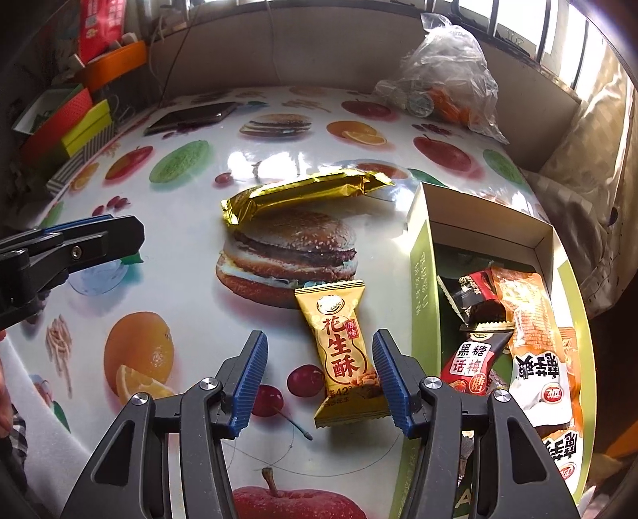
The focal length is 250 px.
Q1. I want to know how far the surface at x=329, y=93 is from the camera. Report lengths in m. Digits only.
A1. 0.372

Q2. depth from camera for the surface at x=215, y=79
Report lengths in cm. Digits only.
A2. 41.2

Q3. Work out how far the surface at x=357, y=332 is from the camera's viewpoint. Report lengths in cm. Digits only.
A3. 11.4

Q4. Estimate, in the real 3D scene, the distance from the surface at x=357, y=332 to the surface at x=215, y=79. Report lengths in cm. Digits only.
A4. 62.6

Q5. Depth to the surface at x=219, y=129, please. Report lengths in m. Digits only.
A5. 0.282

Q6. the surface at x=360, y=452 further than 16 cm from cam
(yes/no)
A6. No

